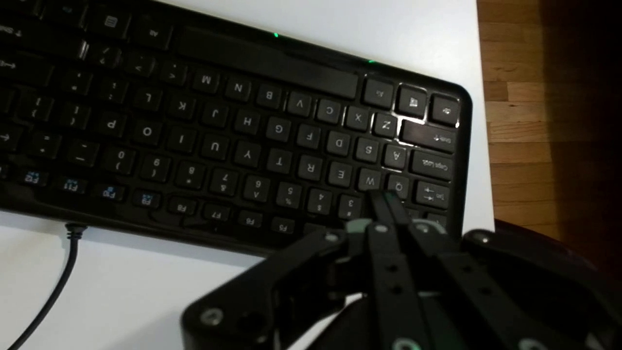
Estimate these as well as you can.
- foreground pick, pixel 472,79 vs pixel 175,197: pixel 175,197
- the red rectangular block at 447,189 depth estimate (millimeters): Not found.
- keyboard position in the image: 248,122
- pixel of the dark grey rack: Not in the image.
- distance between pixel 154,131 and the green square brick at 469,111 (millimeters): Not found.
